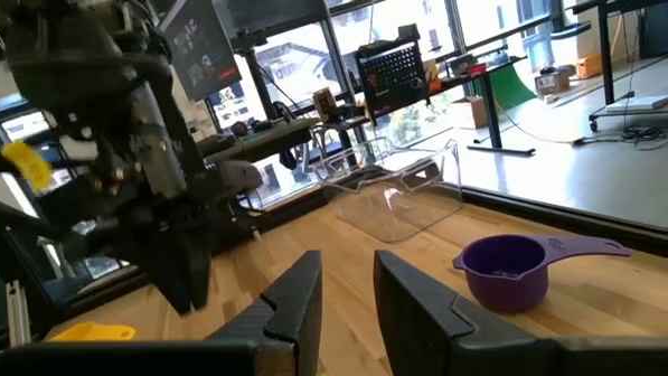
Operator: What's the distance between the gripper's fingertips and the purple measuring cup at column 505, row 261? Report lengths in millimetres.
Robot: 316
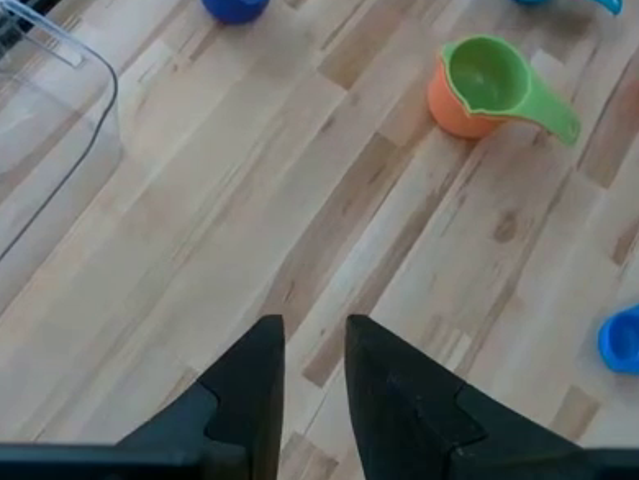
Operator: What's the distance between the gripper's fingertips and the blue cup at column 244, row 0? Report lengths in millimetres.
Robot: 445
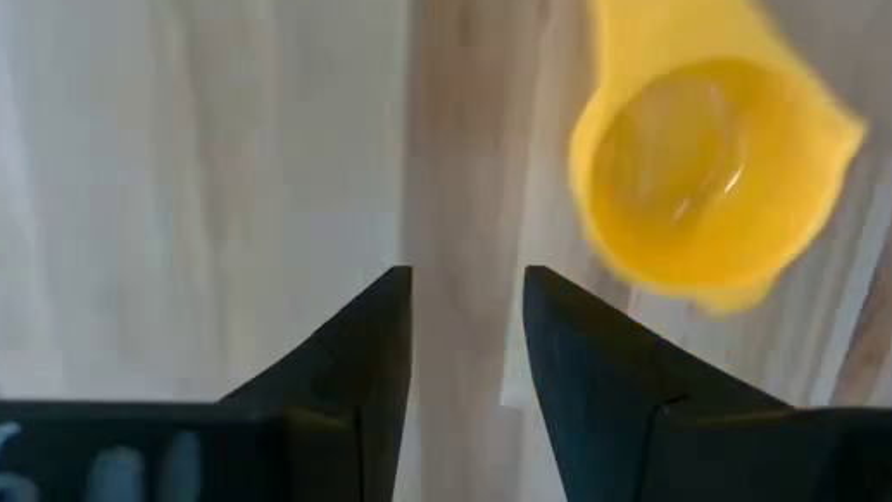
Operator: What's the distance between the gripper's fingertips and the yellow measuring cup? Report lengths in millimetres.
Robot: 122
